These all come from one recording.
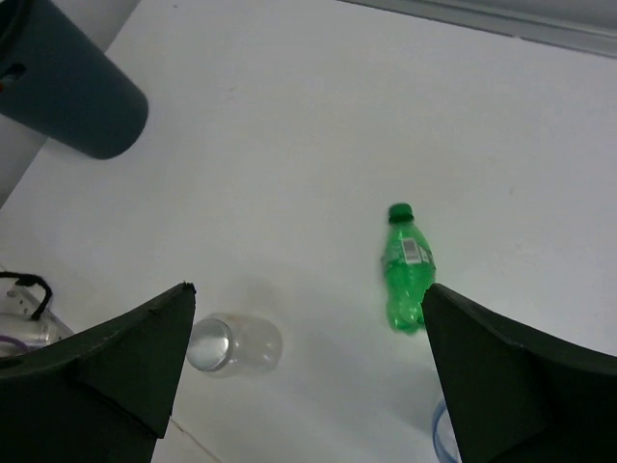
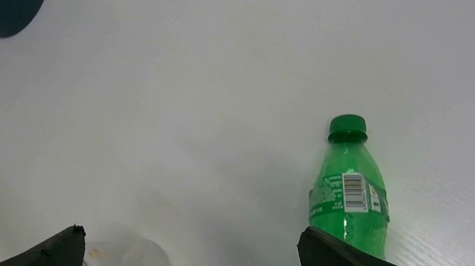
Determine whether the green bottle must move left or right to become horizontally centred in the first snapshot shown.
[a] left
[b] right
[a] left
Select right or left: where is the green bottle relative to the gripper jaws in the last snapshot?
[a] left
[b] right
[b] right
